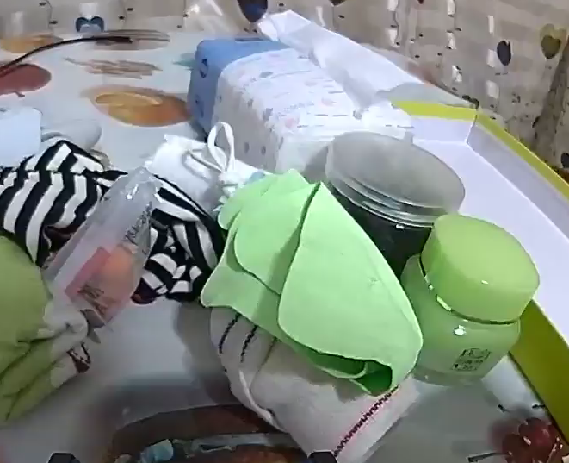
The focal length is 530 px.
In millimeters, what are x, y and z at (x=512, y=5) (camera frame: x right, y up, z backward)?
(421, 416, -838)

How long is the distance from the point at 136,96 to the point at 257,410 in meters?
0.306

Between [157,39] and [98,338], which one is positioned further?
[157,39]

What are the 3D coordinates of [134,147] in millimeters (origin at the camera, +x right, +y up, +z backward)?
(-96, 56, -336)

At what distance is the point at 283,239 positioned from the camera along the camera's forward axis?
19.8 centimetres

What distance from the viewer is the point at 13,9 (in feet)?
1.860

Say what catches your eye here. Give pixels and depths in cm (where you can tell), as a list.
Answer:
- rolled white cloth [307,390]: 16.2 cm
- black-and-white striped garment [36,196]: 19.0 cm
- light green cloth [312,278]: 16.9 cm
- small clear packet [105,252]

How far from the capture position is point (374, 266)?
0.653 ft

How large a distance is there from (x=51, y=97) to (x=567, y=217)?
40.9 centimetres

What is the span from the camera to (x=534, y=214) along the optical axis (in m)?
0.388

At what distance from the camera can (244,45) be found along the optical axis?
33.9cm

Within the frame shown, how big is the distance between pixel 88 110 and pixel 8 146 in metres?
0.147

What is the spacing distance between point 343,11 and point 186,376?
71.0cm

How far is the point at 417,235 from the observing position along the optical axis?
0.234m

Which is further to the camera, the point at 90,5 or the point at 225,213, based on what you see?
the point at 90,5

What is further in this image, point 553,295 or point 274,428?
point 553,295

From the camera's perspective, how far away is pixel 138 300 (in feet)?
0.745

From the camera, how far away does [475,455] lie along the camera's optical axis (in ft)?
0.657
